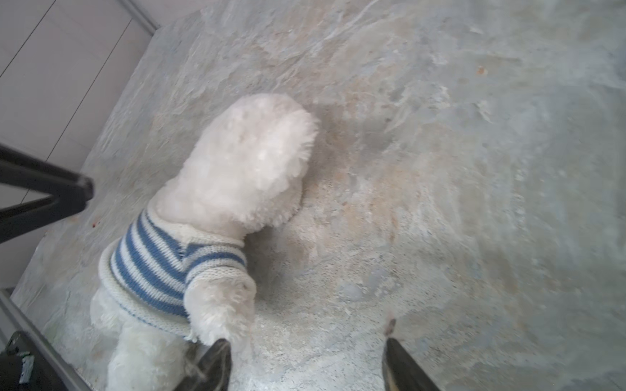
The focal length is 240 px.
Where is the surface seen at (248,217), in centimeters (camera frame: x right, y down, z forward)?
(-5.4, 1.8, 19.9)

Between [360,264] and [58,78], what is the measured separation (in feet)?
2.660

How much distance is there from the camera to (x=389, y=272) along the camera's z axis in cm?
19.9

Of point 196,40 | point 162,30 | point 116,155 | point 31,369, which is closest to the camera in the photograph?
point 31,369

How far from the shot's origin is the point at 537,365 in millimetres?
146

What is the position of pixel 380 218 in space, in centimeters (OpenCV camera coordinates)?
(6.0, 2.1, 22.1)

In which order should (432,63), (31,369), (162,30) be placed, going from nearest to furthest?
(432,63), (31,369), (162,30)

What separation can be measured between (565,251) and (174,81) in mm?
634

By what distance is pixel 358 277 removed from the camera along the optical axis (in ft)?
0.680

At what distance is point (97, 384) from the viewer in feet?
0.902

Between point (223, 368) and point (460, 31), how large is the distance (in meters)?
0.337

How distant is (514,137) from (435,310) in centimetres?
14.4

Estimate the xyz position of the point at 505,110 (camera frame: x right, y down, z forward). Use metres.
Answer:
(0.160, -0.066, 0.218)

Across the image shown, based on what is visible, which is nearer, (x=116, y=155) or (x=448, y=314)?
(x=448, y=314)

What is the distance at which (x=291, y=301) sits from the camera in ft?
0.728

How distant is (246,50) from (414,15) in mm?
272

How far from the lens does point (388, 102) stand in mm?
269

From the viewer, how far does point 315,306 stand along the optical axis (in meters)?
0.211

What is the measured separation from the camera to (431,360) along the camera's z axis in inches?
6.52

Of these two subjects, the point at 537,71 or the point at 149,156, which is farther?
the point at 149,156

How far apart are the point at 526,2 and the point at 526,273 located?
23.9 cm

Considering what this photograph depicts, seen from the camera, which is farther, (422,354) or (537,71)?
(537,71)

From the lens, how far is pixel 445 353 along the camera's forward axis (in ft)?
0.540
